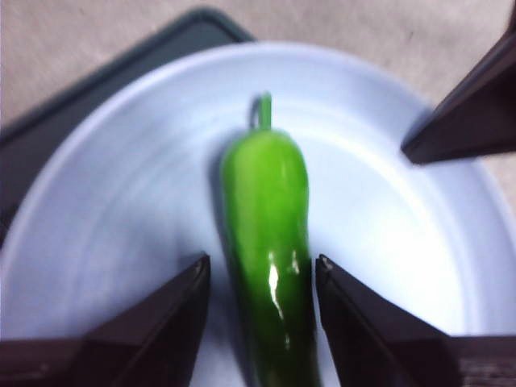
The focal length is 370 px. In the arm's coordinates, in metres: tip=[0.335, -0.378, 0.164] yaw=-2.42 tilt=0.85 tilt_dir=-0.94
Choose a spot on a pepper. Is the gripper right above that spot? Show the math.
Pepper: at (266, 210)
Going straight down, the gripper lands at: (263, 267)
Error right in the picture ≈ -0.001 m
Error up in the picture ≈ 0.014 m
Picture right, in the arm's axes = (cos(yaw), sin(yaw)) = (cos(-2.42), sin(-2.42)) = (-0.751, -0.661)
Picture up, in the arm's axes = (-sin(yaw), cos(yaw)) = (0.661, -0.751)
Move = error right × picture right + error up × picture up = -0.001 × (-0.751, -0.661) + 0.014 × (0.661, -0.751) = (0.010, -0.010) m
New position = tip + move = (0.335, -0.378) + (0.010, -0.010) = (0.345, -0.388) m
Distance to move = √(0.010² + (-0.010)²) = 0.014 m
Lined up (within 0.02 m)? 0.014 < 0.02, so yes
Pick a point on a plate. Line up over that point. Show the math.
Plate: at (387, 226)
Going straight down, the gripper lands at: (263, 267)
Error right in the picture ≈ 0.063 m
Error up in the picture ≈ 0.030 m
Picture right, in the arm's axes = (cos(yaw), sin(yaw)) = (cos(-2.42), sin(-2.42)) = (-0.751, -0.661)
Picture up, in the arm's axes = (-sin(yaw), cos(yaw)) = (0.661, -0.751)
Move = error right × picture right + error up × picture up = 0.063 × (-0.751, -0.661) + 0.030 × (0.661, -0.751) = (-0.027, -0.064) m
New position = tip + move = (0.335, -0.378) + (-0.027, -0.064) = (0.308, -0.442) m
Distance to move = √((-0.027)² + (-0.064)²) = 0.069 m
Lined up before moving (within 0.02 m)? 0.069 ≥ 0.02, so no
